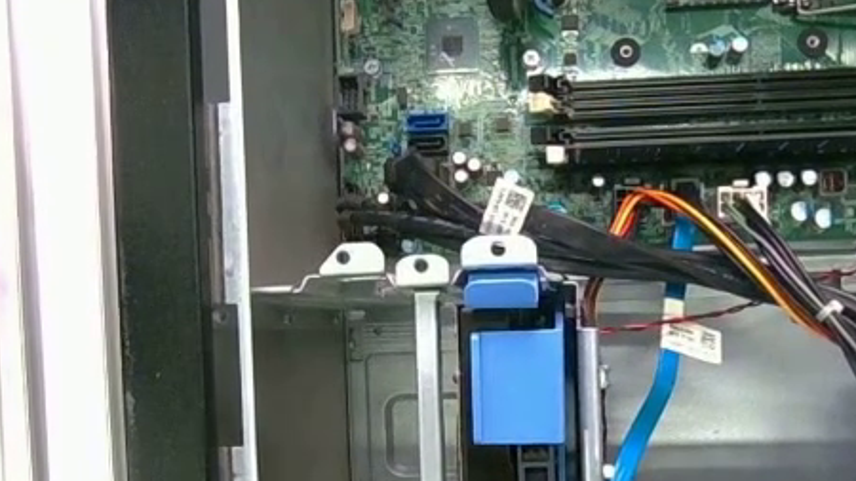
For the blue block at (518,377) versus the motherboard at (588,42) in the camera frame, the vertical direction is down.
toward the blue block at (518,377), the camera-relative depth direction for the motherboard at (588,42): closer
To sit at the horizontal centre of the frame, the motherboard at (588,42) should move left.
